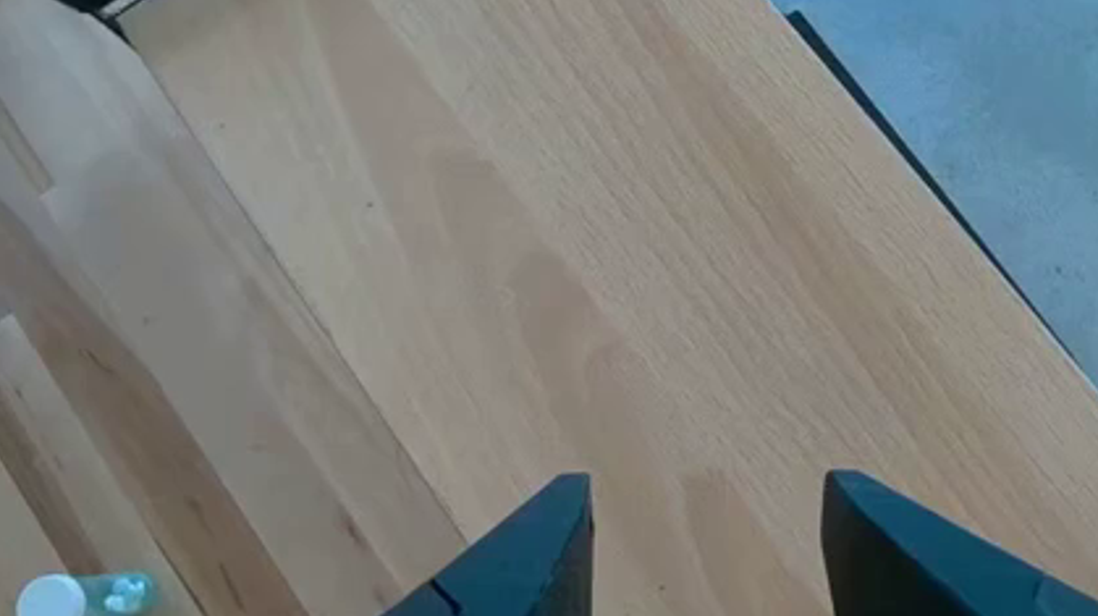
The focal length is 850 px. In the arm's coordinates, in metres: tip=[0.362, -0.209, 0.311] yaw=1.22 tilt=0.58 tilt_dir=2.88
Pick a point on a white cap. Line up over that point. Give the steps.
White cap: at (51, 598)
Going straight down, the gripper lands at: (703, 530)
Offset right in the image ~ -0.280 m
Offset up in the image ~ -0.029 m
Image right, in the arm's axes = (cos(yaw), sin(yaw)) = (cos(1.22), sin(1.22)) = (0.344, 0.939)
Image up, in the arm's axes = (-sin(yaw), cos(yaw)) = (-0.939, 0.344)
Move = offset right * image right + offset up * image up = -0.280 * (0.344, 0.939) + (-0.029) * (-0.939, 0.344) = (-0.069, -0.273) m
New position = tip + move = (0.362, -0.209) + (-0.069, -0.273) = (0.293, -0.482) m
Distance to move = sqrt((-0.069)**2 + (-0.273)**2) = 0.282 m
Lined up before the move (within 0.02 m)? 0.282 >= 0.02, so no
